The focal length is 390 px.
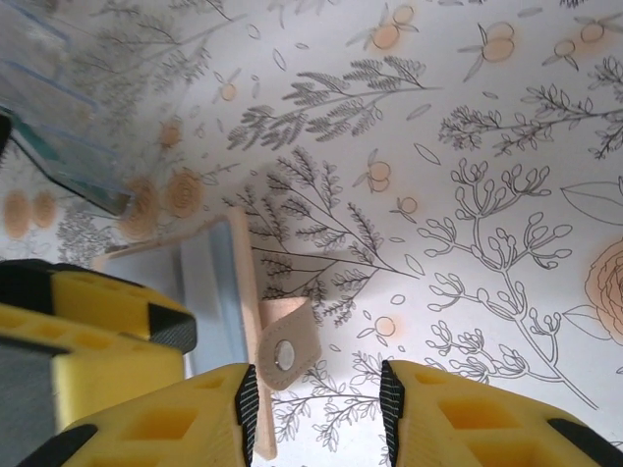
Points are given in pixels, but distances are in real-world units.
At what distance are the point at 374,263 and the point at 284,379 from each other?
0.207 ft

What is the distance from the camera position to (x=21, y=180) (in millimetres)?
310

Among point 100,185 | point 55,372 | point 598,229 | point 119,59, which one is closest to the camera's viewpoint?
point 55,372

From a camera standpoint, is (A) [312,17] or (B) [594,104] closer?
(B) [594,104]

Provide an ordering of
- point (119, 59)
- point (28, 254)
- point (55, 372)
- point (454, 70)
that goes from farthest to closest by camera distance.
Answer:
point (28, 254) > point (119, 59) > point (454, 70) > point (55, 372)

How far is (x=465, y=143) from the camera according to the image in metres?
0.155

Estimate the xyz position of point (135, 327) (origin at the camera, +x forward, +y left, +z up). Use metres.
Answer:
(0.162, 0.075, -0.040)

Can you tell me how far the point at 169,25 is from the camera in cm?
23.1

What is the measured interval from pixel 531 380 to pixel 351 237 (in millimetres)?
92

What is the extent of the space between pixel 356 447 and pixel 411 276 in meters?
0.086

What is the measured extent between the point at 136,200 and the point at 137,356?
0.516 ft

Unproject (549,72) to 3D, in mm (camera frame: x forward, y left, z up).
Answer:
(141, -89, 60)

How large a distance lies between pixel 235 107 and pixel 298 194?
63mm

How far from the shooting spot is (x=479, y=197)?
153 millimetres

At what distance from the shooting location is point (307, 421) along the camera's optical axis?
190 millimetres

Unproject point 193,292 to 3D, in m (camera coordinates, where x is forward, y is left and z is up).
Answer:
(0.200, 0.062, -0.031)

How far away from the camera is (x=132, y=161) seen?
247mm

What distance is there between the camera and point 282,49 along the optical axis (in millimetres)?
195

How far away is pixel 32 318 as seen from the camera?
113mm

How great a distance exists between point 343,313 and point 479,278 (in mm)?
62

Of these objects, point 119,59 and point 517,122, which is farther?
point 119,59

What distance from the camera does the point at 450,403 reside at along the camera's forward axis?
70 mm

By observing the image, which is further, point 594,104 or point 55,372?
point 594,104
